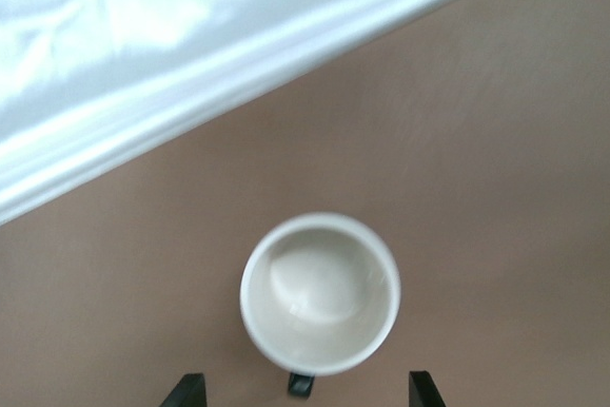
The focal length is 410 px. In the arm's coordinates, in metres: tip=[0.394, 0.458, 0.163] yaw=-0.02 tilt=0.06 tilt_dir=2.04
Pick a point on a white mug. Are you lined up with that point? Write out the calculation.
White mug: pixel (320, 294)
Going straight down, the gripper lands at: (324, 300)
Gap right in the image ≈ -0.002 m
Gap up in the image ≈ 0.005 m
Image right, in the arm's axes = (cos(yaw), sin(yaw)) = (cos(-0.02), sin(-0.02)) = (1.000, -0.020)
Image up, in the arm's axes = (-sin(yaw), cos(yaw)) = (0.020, 1.000)
Move = gap right × image right + gap up × image up = -0.002 × (1.000, -0.020) + 0.005 × (0.020, 1.000) = (-0.002, 0.005) m
Target = tip + move = (0.394, 0.458) + (-0.002, 0.005) = (0.392, 0.463) m
Length of the move = √((-0.002)² + 0.005²) = 0.005 m
Lined up (within 0.02 m)? 0.005 < 0.02, so yes
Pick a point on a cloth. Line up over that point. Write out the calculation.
Cloth: pixel (153, 63)
Going straight down, the gripper lands at: (324, 300)
Gap right in the image ≈ -0.128 m
Gap up in the image ≈ 0.181 m
Image right, in the arm's axes = (cos(yaw), sin(yaw)) = (cos(-0.02), sin(-0.02)) = (1.000, -0.020)
Image up, in the arm's axes = (-sin(yaw), cos(yaw)) = (0.020, 1.000)
Move = gap right × image right + gap up × image up = -0.128 × (1.000, -0.020) + 0.181 × (0.020, 1.000) = (-0.124, 0.184) m
Target = tip + move = (0.394, 0.458) + (-0.124, 0.184) = (0.270, 0.642) m
Length of the move = √((-0.124)² + 0.184²) = 0.222 m
Lined up to begin with (within 0.02 m)? 0.222 ≥ 0.02, so no
